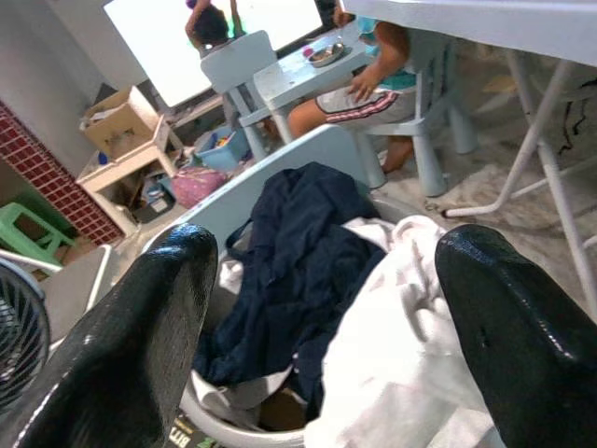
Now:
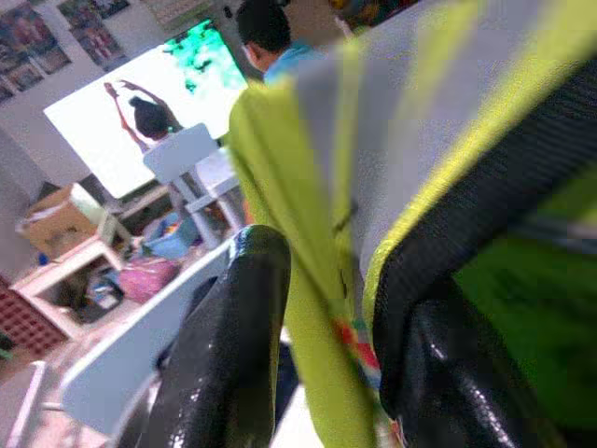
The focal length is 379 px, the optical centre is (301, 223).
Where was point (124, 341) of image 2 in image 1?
[196, 222]
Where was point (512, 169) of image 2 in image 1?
out of view
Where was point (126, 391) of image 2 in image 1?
hidden
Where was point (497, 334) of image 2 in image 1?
on the gripper
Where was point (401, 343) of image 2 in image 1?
on the gripper
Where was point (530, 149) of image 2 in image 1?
out of view
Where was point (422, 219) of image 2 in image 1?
out of view
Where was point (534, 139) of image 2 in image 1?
out of view
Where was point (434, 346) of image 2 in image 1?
on the gripper
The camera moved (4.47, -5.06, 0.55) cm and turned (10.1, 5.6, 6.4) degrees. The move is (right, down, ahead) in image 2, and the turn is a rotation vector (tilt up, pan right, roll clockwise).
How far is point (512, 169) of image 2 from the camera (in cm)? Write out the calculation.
Same point in image 1: out of view, so can't triangulate
Estimated depth ≈ 6.0 cm
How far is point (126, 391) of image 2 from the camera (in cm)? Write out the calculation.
Same point in image 1: hidden, so can't triangulate
Estimated depth ≈ 52.7 cm
